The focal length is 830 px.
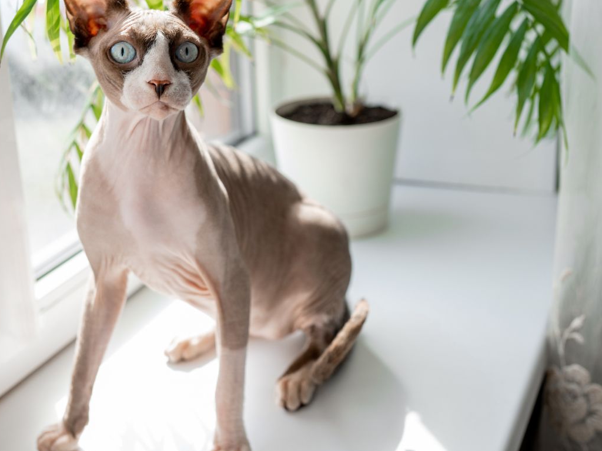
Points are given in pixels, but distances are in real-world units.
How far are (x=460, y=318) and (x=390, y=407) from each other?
208 mm

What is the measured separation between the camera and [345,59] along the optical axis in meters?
1.41

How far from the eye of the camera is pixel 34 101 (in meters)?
0.99

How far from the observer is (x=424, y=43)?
1.34 meters

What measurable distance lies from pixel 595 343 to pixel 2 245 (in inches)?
26.0

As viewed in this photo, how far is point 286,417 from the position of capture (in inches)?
33.4

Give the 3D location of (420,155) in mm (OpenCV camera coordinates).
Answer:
(208, -121, 1438)

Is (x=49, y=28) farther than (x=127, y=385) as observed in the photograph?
No

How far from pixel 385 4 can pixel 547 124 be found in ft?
1.69

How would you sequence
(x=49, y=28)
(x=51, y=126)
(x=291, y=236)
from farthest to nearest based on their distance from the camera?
(x=51, y=126), (x=291, y=236), (x=49, y=28)

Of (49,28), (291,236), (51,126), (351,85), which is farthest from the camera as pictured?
(351,85)

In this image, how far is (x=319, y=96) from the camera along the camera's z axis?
4.39 ft

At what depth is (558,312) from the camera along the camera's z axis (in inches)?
37.8

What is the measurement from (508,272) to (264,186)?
45cm

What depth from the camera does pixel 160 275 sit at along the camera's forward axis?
0.74 metres

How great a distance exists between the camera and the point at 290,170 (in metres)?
1.22

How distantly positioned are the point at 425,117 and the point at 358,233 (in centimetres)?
29

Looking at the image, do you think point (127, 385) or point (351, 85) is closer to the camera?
point (127, 385)

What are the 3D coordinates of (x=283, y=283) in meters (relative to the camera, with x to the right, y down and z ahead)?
(-0.02, 0.06, 0.87)

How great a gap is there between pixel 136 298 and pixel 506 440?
514mm

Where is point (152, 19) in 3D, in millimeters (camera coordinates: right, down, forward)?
(-112, -156, 618)

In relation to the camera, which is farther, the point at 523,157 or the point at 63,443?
the point at 523,157

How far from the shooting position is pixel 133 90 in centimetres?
60
